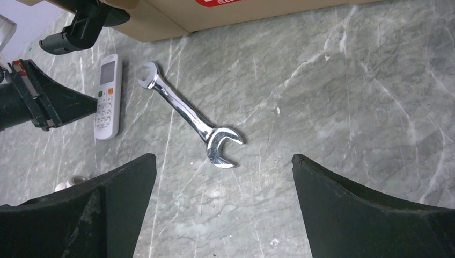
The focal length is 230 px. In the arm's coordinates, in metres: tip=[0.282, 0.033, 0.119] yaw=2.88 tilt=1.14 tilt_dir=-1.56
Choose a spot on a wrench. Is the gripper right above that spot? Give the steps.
Wrench: pixel (213, 134)
Spot straight below the gripper: (281, 163)
Gap right in the image: about -0.079 m
Gap up in the image: about 0.036 m
Image right, in the arm's axes = (cos(yaw), sin(yaw)) = (cos(2.88), sin(2.88)) = (-0.966, 0.259)
Image up, in the arm's axes = (-sin(yaw), cos(yaw)) = (-0.259, -0.966)
Move = gap right * image right + gap up * image up = -0.079 * (-0.966, 0.259) + 0.036 * (-0.259, -0.966) = (0.067, -0.055) m
Target = tip + move = (0.282, 0.033) + (0.067, -0.055) = (0.349, -0.022) m
Distance to move = sqrt(0.067^2 + (-0.055)^2) = 0.087 m
Lined up (within 0.02 m)? 0.087 >= 0.02, so no
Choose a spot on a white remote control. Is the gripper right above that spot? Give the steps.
White remote control: pixel (108, 109)
Spot straight below the gripper: (281, 163)
Gap right in the image: about -0.273 m
Gap up in the image: about 0.088 m
Image right, in the arm's axes = (cos(yaw), sin(yaw)) = (cos(2.88), sin(2.88)) = (-0.966, 0.259)
Image up, in the arm's axes = (-sin(yaw), cos(yaw)) = (-0.259, -0.966)
Move = gap right * image right + gap up * image up = -0.273 * (-0.966, 0.259) + 0.088 * (-0.259, -0.966) = (0.241, -0.156) m
Target = tip + move = (0.282, 0.033) + (0.241, -0.156) = (0.523, -0.123) m
Distance to move = sqrt(0.241^2 + (-0.156)^2) = 0.287 m
Lined up (within 0.02 m)? 0.287 >= 0.02, so no
